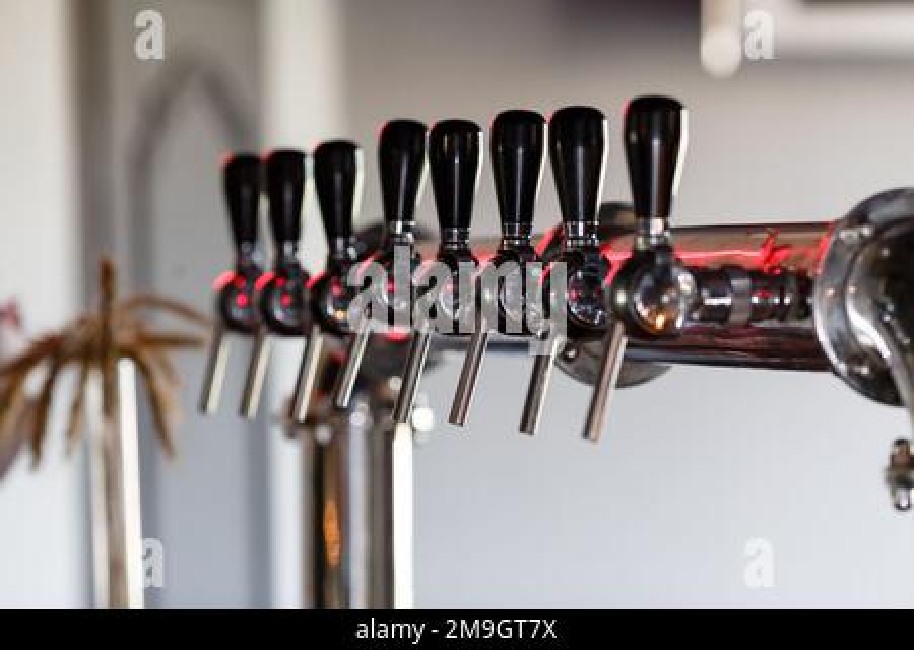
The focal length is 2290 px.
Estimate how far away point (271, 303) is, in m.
1.804
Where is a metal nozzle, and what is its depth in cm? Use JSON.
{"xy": [606, 380], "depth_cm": 142.1}
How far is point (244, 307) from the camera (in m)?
1.902
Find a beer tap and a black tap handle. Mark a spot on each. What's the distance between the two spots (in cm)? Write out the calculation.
Beer tap: pixel (653, 252), depth: about 140.2 cm
Black tap handle: pixel (655, 153), depth: about 141.4 cm
Offset in the image plane: about 6.2 cm
Depth offset = 141.4 - 140.2 = 1.2 cm
Total distance = sqrt(offset in the image plane^2 + depth offset^2) = sqrt(6.2^2 + 1.2^2) = 6.3 cm
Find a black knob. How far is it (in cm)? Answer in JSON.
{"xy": [577, 163], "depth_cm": 148.1}
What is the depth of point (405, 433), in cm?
195.7
